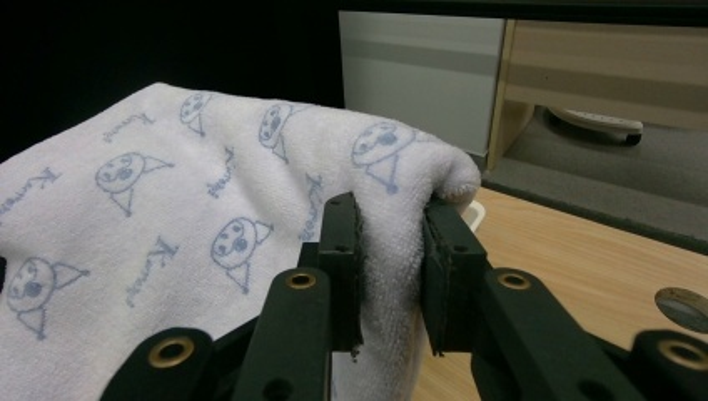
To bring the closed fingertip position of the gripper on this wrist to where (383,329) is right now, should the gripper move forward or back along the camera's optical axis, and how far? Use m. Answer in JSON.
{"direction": "back", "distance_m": 0.022}

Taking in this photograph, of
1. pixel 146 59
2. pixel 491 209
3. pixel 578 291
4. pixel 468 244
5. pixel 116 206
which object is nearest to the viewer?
pixel 468 244

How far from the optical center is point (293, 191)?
124mm

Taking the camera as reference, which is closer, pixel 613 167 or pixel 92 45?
pixel 92 45

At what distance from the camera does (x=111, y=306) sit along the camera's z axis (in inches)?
4.95

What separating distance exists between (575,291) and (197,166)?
361 mm

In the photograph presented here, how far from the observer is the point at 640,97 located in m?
1.12

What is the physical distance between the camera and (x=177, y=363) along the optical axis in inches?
2.15

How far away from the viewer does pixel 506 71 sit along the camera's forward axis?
4.171 ft

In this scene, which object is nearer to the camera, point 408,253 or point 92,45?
point 408,253

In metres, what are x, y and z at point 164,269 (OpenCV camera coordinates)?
(-0.067, 0.025, 0.128)

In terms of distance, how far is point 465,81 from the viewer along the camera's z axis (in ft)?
4.44

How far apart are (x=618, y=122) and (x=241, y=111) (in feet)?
6.01

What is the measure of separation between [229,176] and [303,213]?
5.0 centimetres

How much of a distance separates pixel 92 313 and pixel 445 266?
0.12 m

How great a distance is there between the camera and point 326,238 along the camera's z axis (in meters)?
0.08

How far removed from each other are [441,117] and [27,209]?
1.48m

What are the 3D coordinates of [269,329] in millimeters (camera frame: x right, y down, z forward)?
(-13, 20, 57)

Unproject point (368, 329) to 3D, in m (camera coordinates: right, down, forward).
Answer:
(0.004, 0.033, 0.091)

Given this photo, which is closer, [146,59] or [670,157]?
[146,59]

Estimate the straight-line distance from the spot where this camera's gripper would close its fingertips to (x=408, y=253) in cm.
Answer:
2.5

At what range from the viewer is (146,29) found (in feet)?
2.74

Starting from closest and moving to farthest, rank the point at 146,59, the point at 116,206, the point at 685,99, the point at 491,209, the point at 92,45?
the point at 116,206 → the point at 491,209 → the point at 92,45 → the point at 146,59 → the point at 685,99

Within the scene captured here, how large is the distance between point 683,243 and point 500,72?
0.80 metres

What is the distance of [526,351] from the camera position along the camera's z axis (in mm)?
53

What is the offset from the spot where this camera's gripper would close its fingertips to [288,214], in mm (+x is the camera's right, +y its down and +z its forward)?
(-30, -2, 8)

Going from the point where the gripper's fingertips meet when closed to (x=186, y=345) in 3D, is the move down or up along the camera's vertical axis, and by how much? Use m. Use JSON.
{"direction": "down", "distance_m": 0.017}
